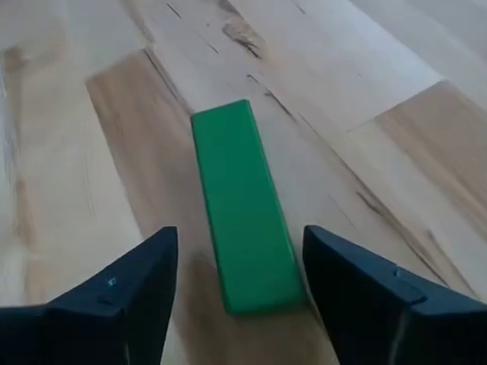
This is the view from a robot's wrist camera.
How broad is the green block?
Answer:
0.9 inches.
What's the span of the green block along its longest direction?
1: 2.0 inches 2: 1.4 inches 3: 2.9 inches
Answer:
3
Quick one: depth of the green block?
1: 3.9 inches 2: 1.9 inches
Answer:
1
